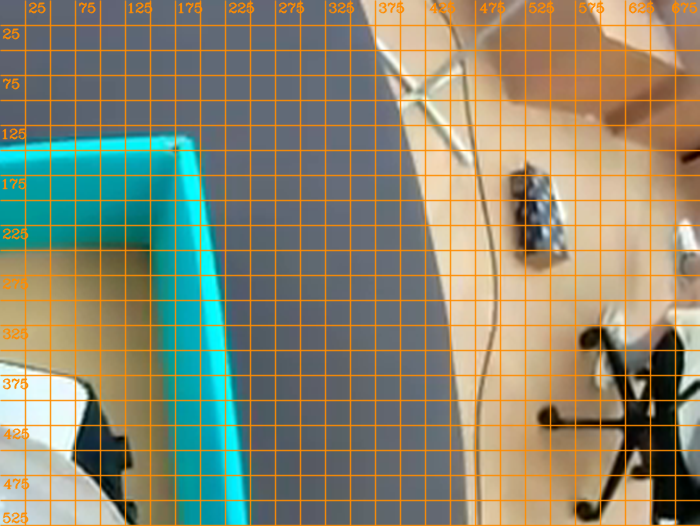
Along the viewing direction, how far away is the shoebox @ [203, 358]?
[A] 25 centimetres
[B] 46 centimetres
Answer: A
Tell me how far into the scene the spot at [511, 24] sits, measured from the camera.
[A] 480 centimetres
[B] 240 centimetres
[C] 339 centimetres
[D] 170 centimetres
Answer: D
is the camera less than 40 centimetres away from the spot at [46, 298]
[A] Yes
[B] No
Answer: A
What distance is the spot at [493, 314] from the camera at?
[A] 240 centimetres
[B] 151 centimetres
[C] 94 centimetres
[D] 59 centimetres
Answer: B
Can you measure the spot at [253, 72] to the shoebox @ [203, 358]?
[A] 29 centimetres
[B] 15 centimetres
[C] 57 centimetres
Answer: A
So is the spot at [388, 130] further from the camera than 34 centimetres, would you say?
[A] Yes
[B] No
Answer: A
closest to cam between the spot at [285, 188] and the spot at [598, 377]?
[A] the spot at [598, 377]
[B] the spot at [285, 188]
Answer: B
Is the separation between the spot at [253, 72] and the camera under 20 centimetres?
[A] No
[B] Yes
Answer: A
